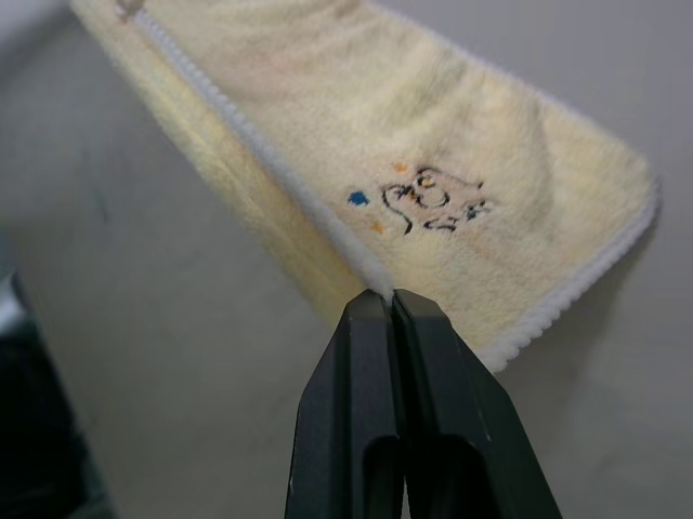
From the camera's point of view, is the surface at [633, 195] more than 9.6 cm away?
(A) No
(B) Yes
B
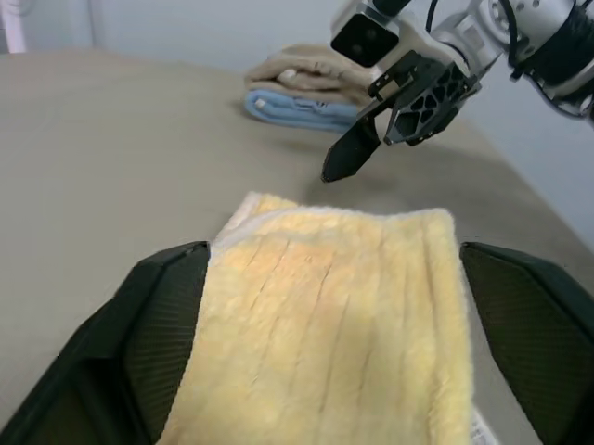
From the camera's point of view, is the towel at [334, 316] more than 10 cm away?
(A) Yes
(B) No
A
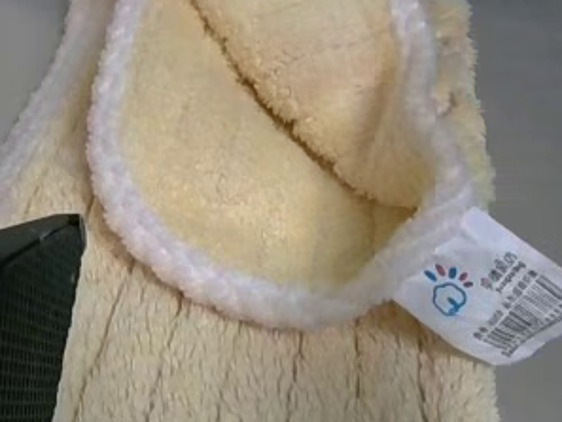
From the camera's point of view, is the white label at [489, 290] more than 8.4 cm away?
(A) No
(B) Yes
B
